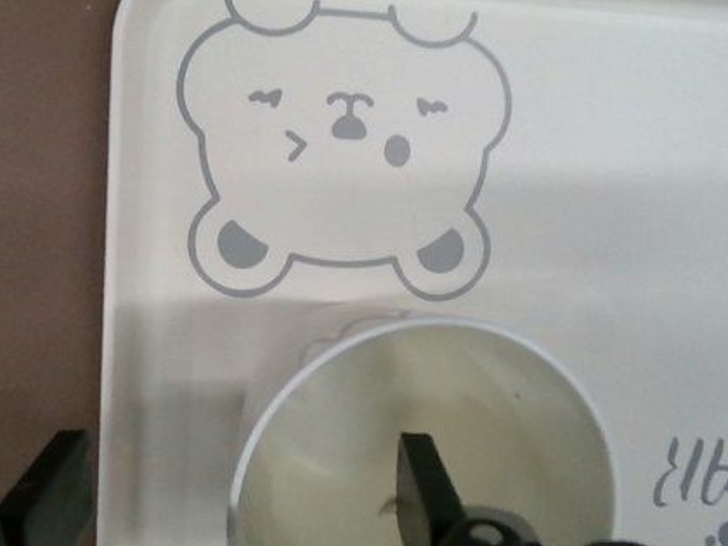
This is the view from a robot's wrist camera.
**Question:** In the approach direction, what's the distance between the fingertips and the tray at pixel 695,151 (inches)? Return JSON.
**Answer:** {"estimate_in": 2.6}

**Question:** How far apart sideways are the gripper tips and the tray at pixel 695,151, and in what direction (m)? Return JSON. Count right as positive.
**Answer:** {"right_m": 0.147}

